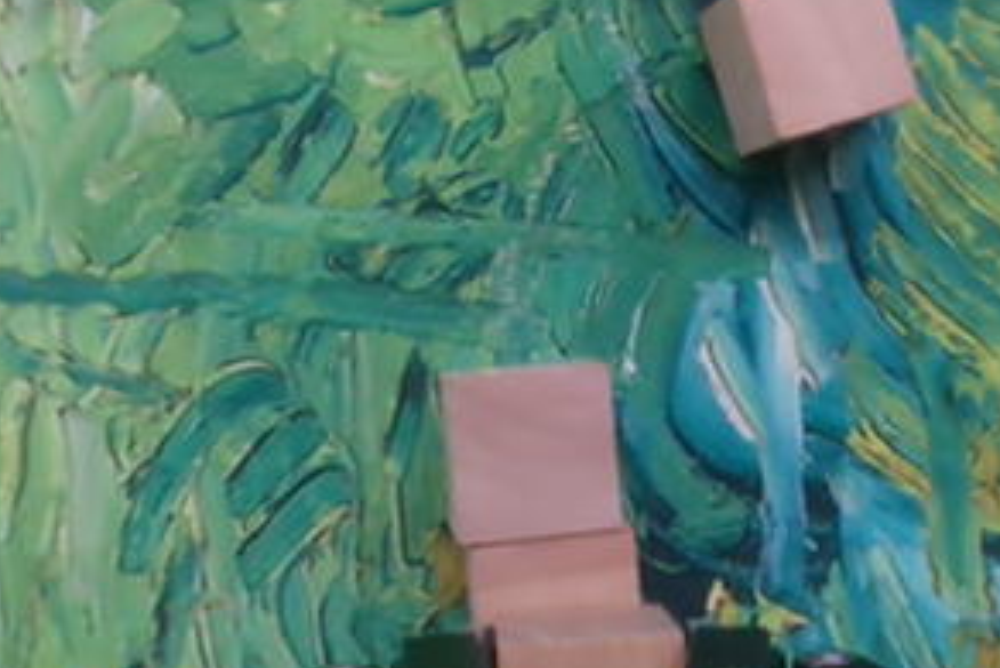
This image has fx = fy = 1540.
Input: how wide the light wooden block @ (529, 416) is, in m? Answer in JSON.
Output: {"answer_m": 0.030}
